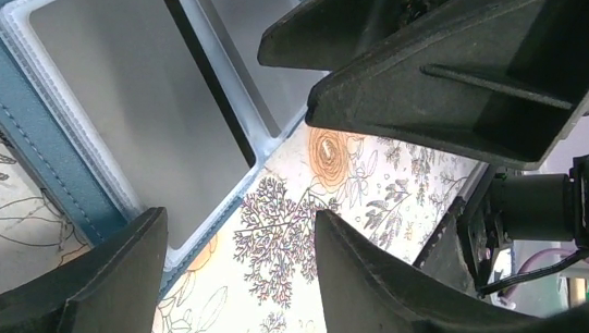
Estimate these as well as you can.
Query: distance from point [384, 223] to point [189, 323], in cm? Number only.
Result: 16.4
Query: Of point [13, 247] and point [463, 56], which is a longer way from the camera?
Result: point [463, 56]
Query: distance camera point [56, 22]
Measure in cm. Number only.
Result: 12.1
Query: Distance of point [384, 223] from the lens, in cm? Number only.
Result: 30.2
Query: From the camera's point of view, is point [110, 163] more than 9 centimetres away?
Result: Yep.
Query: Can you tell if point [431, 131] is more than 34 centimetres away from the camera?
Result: Nope.
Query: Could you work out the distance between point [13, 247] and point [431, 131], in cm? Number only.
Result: 13.0
